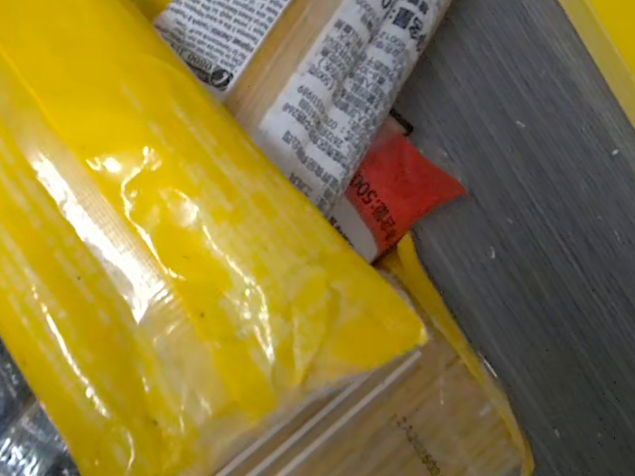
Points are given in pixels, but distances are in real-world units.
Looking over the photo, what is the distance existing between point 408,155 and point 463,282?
58mm

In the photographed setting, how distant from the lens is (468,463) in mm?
225

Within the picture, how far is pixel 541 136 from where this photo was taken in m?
0.275

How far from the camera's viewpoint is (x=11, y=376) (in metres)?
0.142

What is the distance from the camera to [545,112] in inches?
10.87

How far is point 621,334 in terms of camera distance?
278 mm

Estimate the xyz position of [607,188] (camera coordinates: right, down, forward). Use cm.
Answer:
(11.6, -2.1, 28.2)

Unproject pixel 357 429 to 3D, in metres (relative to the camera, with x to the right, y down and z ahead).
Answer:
(0.010, 0.059, 0.211)

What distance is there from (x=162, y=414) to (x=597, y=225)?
0.701ft

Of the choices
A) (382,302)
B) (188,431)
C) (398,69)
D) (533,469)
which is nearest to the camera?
(188,431)

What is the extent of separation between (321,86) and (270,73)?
0.055ft

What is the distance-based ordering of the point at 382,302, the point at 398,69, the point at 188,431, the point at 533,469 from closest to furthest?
the point at 188,431, the point at 382,302, the point at 398,69, the point at 533,469

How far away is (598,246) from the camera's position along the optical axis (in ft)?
0.912

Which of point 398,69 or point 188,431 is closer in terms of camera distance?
point 188,431

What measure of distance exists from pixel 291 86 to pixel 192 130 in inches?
1.98

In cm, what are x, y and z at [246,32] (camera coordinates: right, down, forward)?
(-2.4, -6.3, 18.7)

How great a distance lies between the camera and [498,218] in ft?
0.871

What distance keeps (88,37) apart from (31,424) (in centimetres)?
9.5

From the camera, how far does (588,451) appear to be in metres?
0.269

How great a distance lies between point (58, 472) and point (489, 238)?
0.188m

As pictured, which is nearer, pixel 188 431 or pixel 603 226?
pixel 188 431

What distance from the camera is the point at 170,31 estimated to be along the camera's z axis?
186 millimetres
